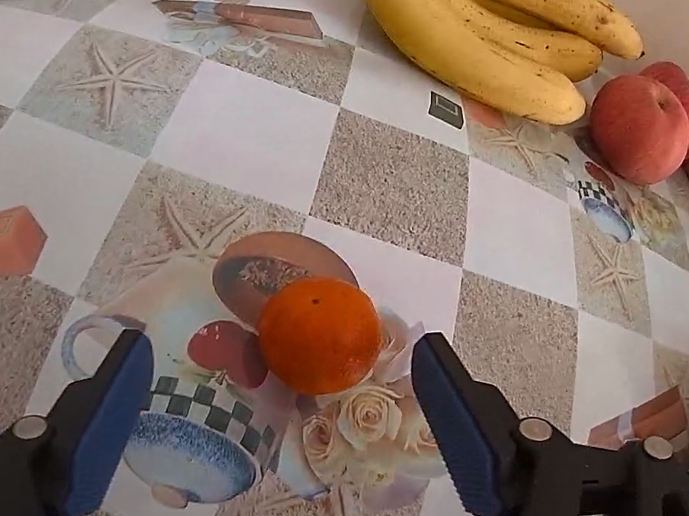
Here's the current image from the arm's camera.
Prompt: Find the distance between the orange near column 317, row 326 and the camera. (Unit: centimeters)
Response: 12.4

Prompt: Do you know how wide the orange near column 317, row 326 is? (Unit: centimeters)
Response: 3.5

